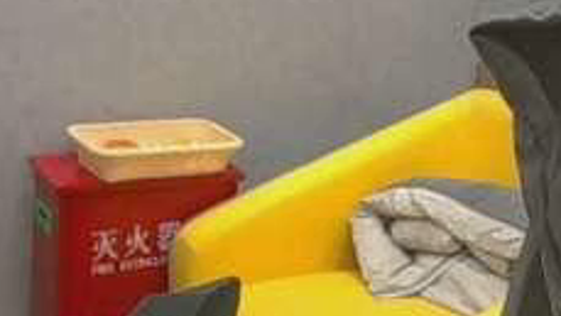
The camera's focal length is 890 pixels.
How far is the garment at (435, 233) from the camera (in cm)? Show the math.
Actual size ≈ 21.9 cm
Edges: (422, 295), (448, 180)
Apparent size = √((448 - 422)² + (295 - 180)²) = 118 px
Distance from the camera = focal length · actual size / apparent size = 890 · 21.9 / 118 = 165.2 cm
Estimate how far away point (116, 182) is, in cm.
149.7
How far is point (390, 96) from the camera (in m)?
1.88
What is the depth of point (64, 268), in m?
1.48
